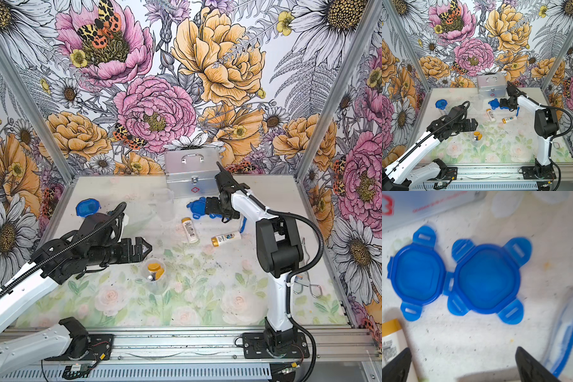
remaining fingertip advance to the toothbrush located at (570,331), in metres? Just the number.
0.030
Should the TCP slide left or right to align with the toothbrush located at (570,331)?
right
